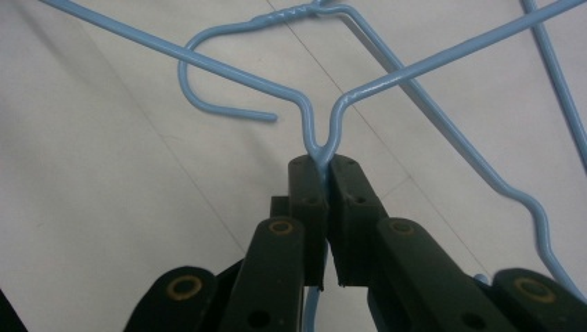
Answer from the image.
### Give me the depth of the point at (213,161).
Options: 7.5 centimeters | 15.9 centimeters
15.9 centimeters

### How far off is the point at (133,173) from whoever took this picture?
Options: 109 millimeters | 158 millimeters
158 millimeters

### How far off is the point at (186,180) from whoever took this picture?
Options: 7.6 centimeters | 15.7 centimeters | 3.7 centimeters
15.7 centimeters

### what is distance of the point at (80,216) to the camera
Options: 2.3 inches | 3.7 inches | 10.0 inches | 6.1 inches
6.1 inches

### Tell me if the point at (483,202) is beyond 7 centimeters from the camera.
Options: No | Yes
Yes

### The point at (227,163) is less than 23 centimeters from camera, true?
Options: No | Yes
Yes

